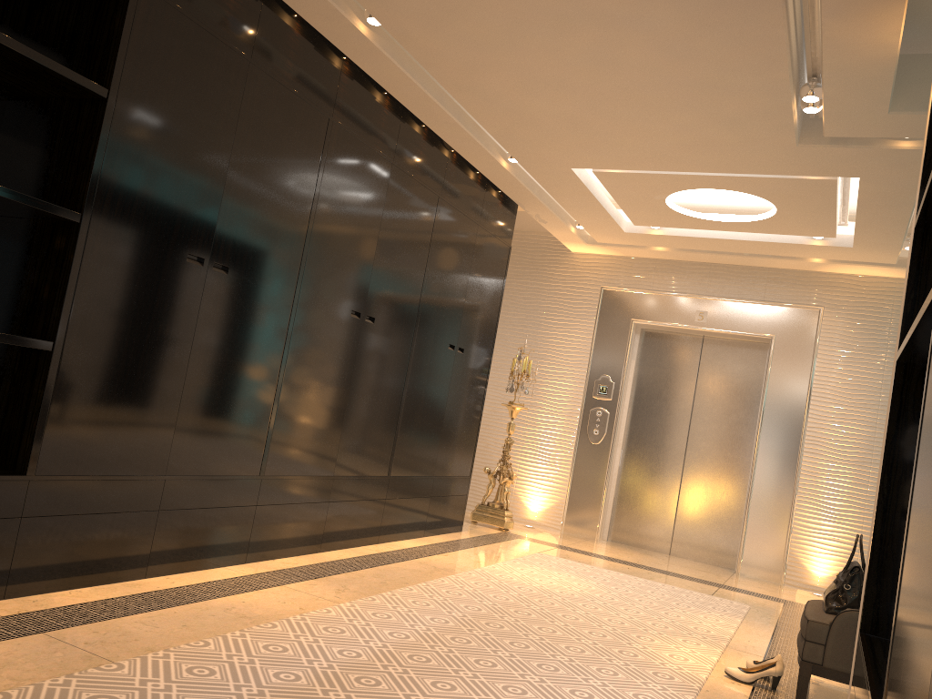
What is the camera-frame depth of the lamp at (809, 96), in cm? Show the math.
Opposite edges: (813, 77), (815, 114)
Physical span across the view ~ 17.6 cm
Apparent span = sqrt((815 - 813)**2 + (114 - 77)**2) = 37 px
Focal length ~ 810 px
Depth = focal length * physical span / apparent span = 810 * 17.6 / 37 = 385.3 cm
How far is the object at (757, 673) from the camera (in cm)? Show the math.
Opposite edges: (726, 673), (784, 663)
Physical span across the view ~ 25.6 cm
Apparent span = sqrt((784 - 726)**2 + (673 - 663)**2) = 59 px
Depth = focal length * physical span / apparent span = 810 * 25.6 / 59 = 351.5 cm
